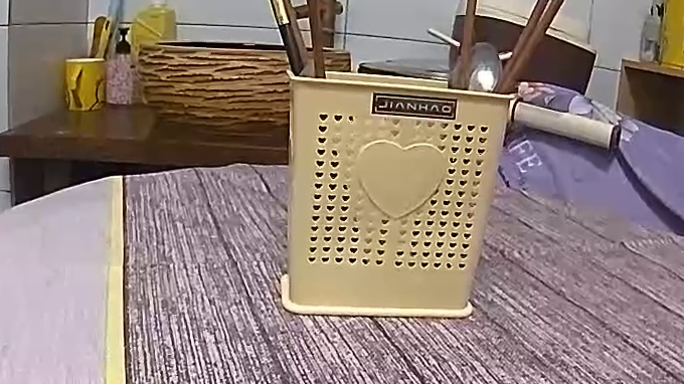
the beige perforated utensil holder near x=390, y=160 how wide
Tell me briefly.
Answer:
Around 13 cm across.
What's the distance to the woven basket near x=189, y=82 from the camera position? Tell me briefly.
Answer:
Maybe 97 cm.
